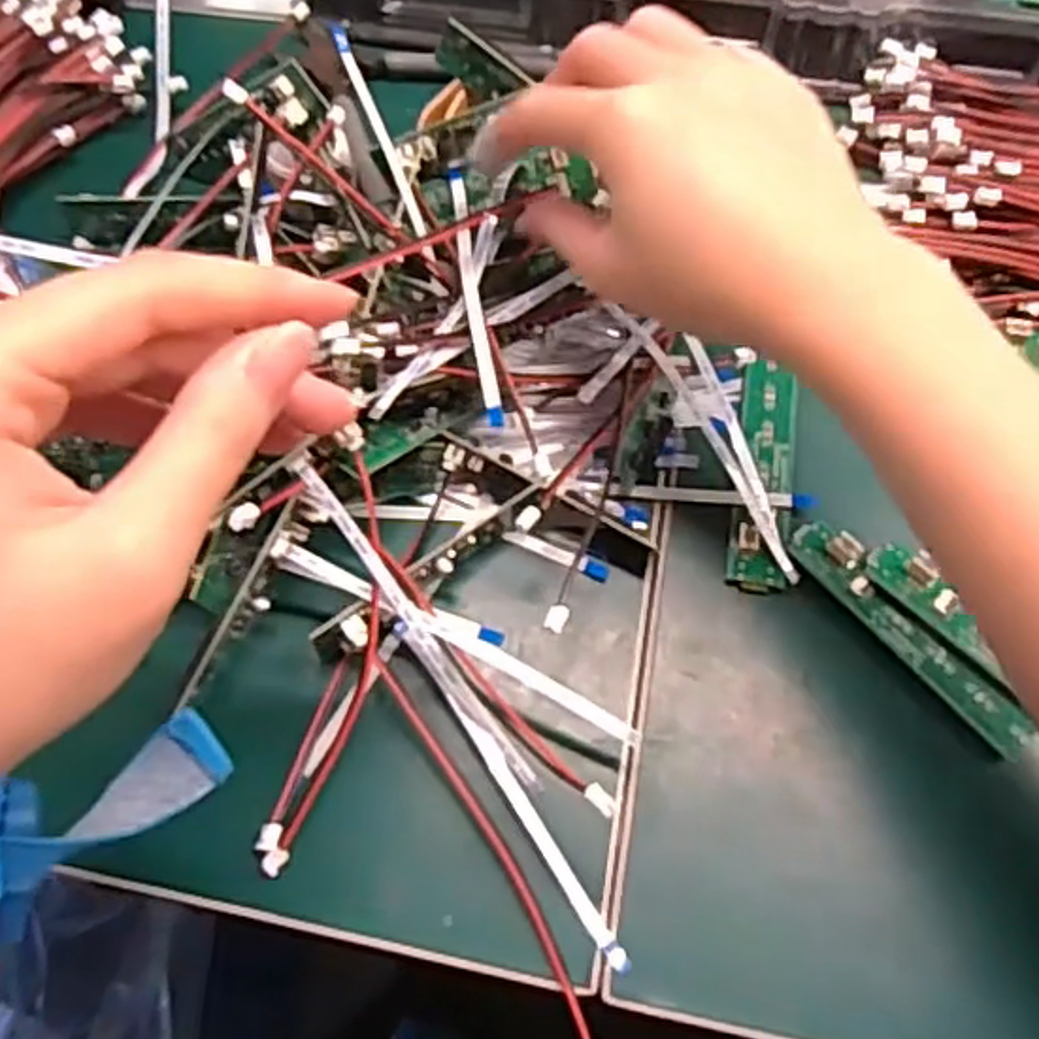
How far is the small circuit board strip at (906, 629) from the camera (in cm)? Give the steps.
Opposite edges: (794, 518), (1033, 745)
Actual size ≈ 9.9 cm
Size in pixels = √((1033 − 794)² + (745 − 518)²) = 330 px
Focal length ≈ 1060 px
Distance from the camera = focal length × actual size ÷ size in pixels = 1060 × 9.9 ÷ 330 = 31.8 cm
